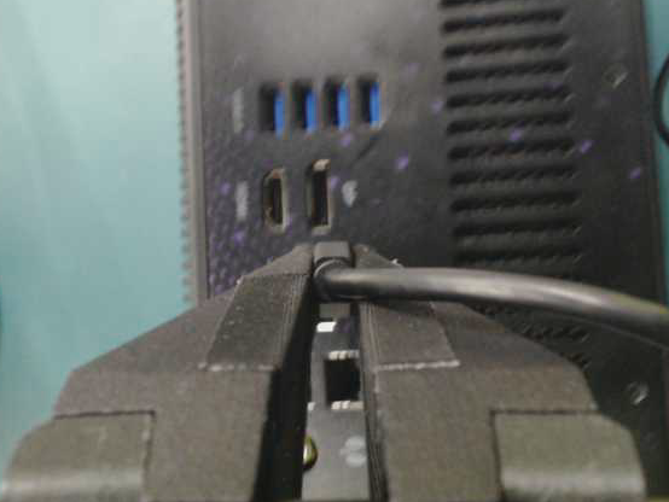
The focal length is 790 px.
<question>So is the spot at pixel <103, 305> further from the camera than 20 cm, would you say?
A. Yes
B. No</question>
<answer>A. Yes</answer>
